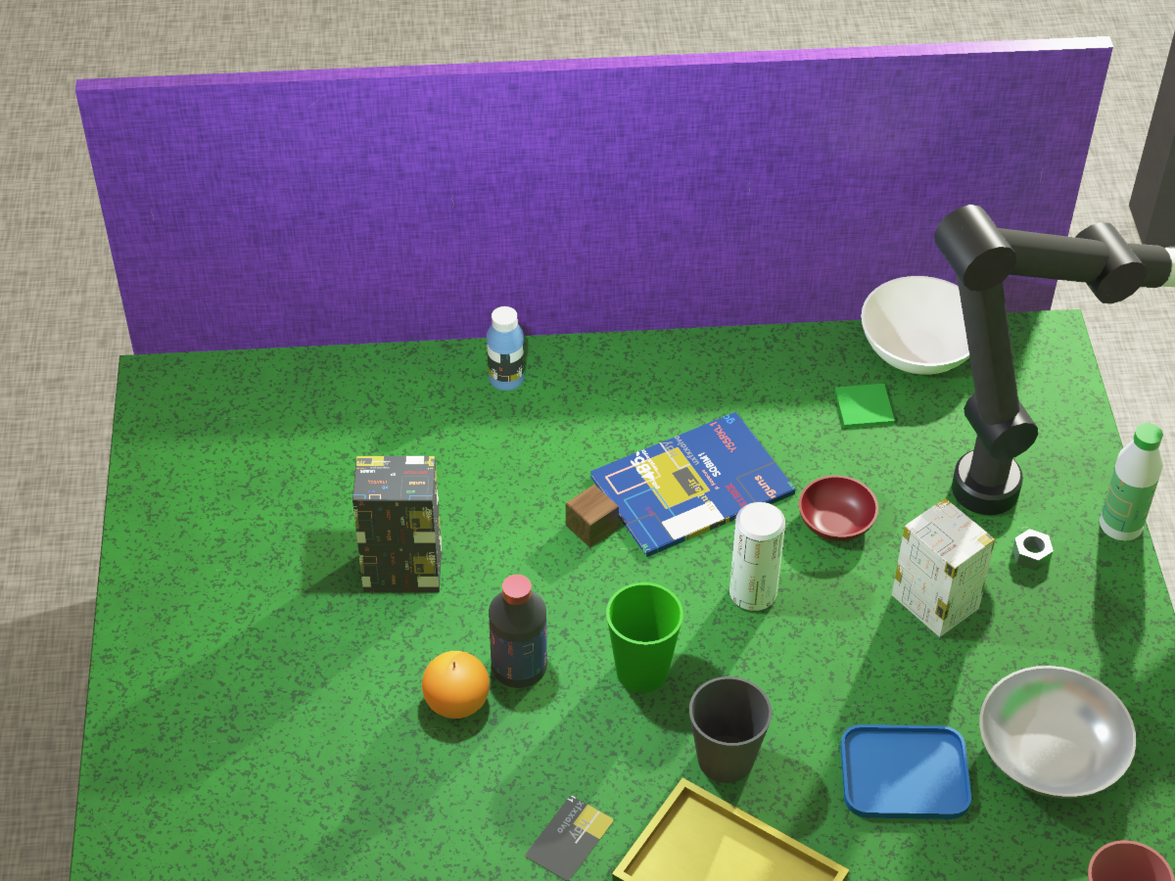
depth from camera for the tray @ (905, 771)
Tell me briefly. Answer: Estimated at 2.27 meters.
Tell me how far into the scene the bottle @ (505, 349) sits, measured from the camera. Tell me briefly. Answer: I'd say 2.57 meters.
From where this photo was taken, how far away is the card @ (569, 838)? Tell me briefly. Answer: The camera is 2.21 meters from the card @ (569, 838).
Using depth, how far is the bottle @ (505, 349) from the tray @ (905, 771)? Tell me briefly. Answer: Looks like 0.70 meters.
